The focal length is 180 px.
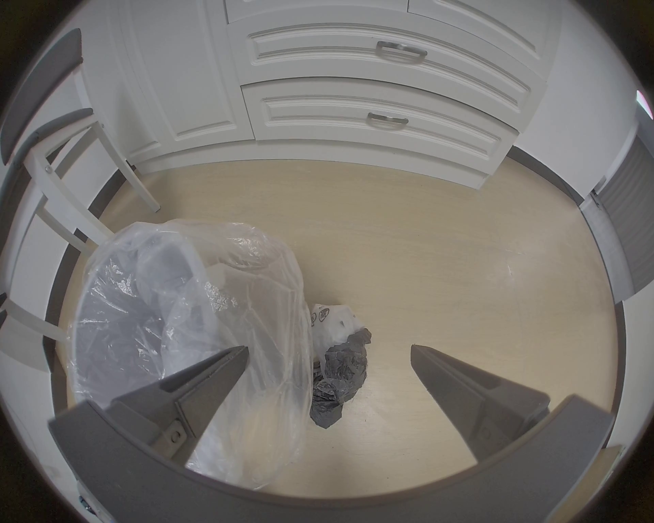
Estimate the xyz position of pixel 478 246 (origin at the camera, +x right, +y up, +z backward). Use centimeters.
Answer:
(41.6, 4.4, -39.1)

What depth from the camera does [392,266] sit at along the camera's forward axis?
0.367 meters

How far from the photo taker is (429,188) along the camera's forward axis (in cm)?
48.9

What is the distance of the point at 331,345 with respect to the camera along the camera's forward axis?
0.752ft

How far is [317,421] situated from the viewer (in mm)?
198

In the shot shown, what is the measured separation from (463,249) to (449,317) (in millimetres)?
193

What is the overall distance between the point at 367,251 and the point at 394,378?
0.261 metres

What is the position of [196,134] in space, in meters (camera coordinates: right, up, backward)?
(-0.469, 0.457, -0.451)

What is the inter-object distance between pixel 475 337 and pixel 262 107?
2.583ft

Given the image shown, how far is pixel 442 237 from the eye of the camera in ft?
1.319

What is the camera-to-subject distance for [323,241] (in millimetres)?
398

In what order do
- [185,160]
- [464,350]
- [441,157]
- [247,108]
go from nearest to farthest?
[464,350], [247,108], [441,157], [185,160]

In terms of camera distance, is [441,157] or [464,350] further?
[441,157]

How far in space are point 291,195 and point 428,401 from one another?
57.0 centimetres

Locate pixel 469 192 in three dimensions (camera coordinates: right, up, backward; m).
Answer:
(0.500, 0.243, -0.491)

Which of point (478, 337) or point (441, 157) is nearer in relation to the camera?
point (478, 337)

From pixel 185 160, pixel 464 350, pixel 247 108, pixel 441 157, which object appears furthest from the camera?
pixel 185 160

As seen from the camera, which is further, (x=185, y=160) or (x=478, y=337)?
(x=185, y=160)

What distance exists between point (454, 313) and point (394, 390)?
0.199 metres

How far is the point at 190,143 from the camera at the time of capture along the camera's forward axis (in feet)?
1.576

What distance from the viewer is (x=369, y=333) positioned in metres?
0.256

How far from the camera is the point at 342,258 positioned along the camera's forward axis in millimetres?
377

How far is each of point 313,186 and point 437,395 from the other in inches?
20.49
